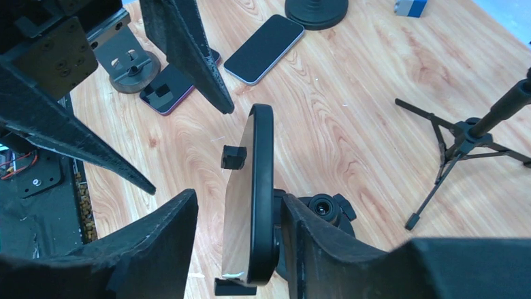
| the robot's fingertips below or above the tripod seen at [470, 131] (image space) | below |
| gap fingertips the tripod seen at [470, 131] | 31 centimetres |
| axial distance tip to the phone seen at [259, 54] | 38 centimetres |
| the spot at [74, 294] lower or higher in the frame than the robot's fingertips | lower |
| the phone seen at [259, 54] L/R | right |
